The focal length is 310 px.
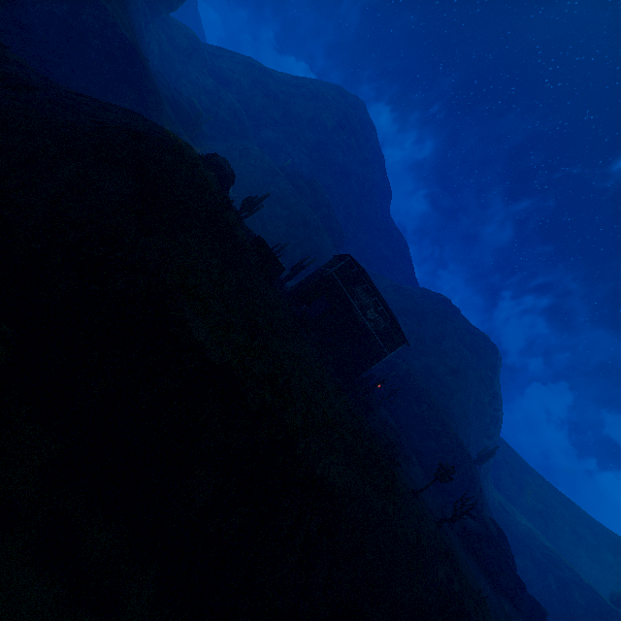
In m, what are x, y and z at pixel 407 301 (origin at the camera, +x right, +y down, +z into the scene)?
(21.34, -2.04, 68.62)

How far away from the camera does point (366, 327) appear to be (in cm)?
2920

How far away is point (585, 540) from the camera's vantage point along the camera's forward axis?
234 ft

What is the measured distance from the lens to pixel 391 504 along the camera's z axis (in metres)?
16.7

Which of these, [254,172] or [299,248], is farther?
[254,172]

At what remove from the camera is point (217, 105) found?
70.3 meters

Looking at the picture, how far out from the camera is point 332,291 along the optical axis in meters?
26.6

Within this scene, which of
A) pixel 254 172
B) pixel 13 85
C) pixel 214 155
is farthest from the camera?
pixel 254 172

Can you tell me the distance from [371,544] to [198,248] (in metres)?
17.1

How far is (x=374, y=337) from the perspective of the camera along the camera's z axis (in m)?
29.4

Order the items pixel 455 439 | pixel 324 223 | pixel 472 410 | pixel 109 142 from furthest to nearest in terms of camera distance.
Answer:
pixel 324 223 > pixel 472 410 > pixel 455 439 > pixel 109 142

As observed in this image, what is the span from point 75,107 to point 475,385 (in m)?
66.1

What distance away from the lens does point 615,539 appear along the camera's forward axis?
71.4 metres

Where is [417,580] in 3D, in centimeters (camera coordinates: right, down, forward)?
(517, 1303, 1498)

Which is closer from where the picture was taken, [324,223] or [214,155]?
[214,155]

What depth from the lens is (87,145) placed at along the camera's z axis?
14.1 m

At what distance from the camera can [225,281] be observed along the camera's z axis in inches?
709

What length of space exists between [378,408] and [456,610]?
19561mm

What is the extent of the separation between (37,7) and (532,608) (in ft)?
236

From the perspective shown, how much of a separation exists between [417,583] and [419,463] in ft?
78.5

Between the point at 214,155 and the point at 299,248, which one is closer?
the point at 214,155

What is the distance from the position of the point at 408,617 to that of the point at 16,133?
2697 centimetres

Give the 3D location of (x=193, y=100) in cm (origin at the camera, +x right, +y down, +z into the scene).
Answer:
(-2157, -3875, 5728)
